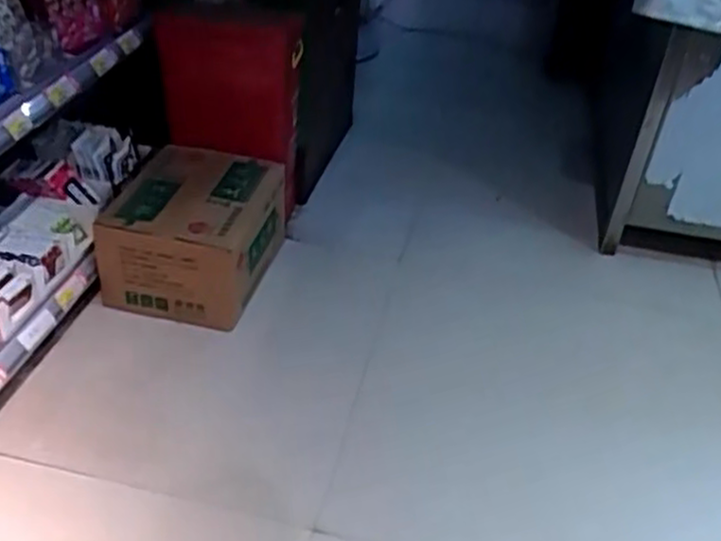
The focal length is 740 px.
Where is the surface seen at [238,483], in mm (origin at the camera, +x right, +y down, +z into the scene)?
(-211, 371, 1292)

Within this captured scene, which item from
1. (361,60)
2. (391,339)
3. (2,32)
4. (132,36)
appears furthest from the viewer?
(361,60)

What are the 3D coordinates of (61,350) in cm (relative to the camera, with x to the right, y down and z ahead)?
(-61.6, 16.5, 153.4)

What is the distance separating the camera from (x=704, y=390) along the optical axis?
1567mm

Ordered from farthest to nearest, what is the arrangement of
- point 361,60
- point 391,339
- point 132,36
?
point 361,60, point 391,339, point 132,36

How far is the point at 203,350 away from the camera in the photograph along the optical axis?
4.992 ft

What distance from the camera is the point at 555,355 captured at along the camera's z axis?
1691 mm

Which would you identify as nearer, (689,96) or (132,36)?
(132,36)

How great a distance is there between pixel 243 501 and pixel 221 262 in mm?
439

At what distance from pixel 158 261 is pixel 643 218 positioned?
44.39 inches

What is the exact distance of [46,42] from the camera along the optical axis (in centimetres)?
123.2

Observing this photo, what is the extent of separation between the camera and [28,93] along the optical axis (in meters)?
1.261

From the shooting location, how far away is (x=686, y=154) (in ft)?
5.508

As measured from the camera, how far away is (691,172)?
1702mm

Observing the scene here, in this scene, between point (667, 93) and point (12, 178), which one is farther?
point (667, 93)

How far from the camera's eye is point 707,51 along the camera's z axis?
1561mm

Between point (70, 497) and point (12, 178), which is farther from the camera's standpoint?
point (12, 178)

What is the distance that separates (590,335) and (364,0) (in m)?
1.656

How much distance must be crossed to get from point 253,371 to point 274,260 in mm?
304

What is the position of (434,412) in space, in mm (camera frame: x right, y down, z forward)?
(152, 292, 1525)

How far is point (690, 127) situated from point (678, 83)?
103mm

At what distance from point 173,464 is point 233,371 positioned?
25.3cm

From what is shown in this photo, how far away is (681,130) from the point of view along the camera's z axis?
5.417 ft
